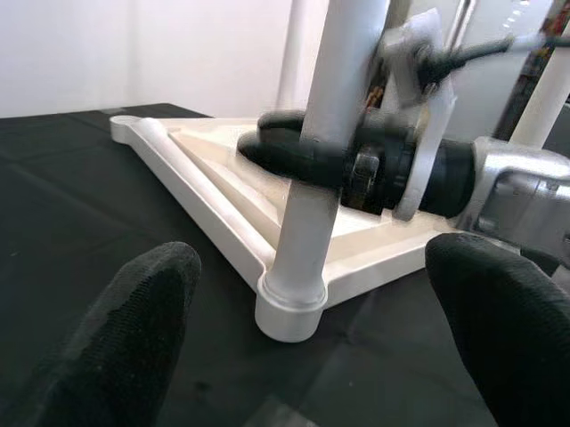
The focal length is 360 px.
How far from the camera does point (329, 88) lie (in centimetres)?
20.3

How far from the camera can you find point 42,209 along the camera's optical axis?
40.1 cm

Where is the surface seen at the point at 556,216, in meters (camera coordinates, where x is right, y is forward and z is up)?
(0.142, 0.192, -0.003)

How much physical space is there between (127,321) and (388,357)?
269 millimetres

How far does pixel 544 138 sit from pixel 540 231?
0.763 ft

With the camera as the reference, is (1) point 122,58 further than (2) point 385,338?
Yes

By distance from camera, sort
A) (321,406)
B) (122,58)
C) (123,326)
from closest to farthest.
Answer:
(123,326) < (321,406) < (122,58)

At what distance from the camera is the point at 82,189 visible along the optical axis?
0.454m

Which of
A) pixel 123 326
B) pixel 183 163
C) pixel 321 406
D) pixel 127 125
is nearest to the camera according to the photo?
pixel 123 326

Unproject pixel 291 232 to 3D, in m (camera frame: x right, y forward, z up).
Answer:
(0.001, 0.242, -0.014)

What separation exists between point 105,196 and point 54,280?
0.548ft

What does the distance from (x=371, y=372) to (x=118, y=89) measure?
746 millimetres

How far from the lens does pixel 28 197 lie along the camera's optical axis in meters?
0.418

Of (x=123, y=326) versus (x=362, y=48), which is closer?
(x=123, y=326)

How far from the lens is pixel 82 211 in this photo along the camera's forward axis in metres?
0.410

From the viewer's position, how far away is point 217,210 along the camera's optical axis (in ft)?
1.163

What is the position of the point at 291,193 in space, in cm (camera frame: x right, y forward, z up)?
(0.1, 23.3, 1.1)

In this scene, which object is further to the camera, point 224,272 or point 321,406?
point 224,272

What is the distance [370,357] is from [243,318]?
0.107 m

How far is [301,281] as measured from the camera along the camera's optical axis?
25.7 centimetres

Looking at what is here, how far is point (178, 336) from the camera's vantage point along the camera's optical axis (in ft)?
0.276

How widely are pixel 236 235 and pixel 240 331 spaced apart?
8.3cm

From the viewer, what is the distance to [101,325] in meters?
0.063
